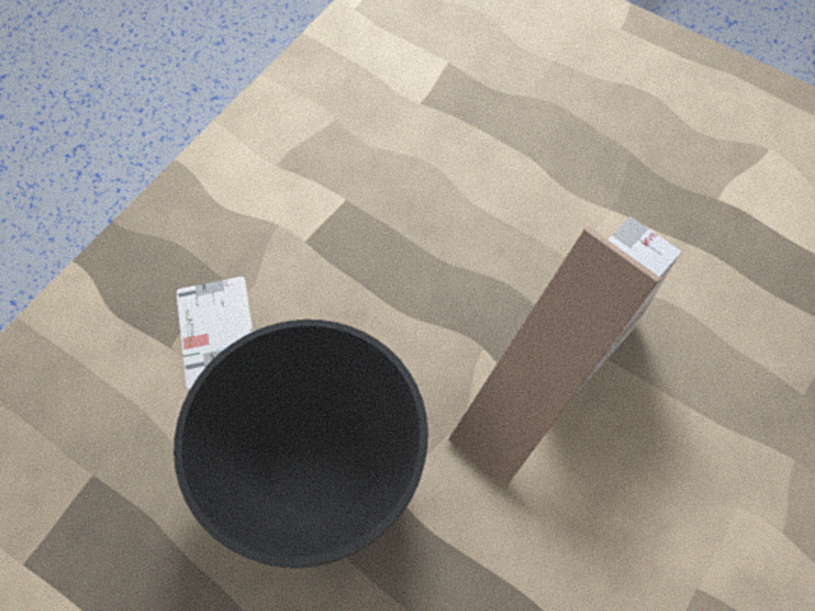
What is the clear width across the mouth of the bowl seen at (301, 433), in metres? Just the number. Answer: 0.15
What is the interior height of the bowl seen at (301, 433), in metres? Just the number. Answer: 0.08
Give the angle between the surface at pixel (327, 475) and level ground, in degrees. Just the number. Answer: 0
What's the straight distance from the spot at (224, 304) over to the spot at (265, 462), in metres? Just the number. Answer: 0.13
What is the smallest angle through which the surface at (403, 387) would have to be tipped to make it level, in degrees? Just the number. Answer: 80
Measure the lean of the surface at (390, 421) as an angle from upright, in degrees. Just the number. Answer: 32
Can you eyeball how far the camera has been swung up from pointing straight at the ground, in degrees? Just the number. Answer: 26
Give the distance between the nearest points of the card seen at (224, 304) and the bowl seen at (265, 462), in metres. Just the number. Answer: 0.04
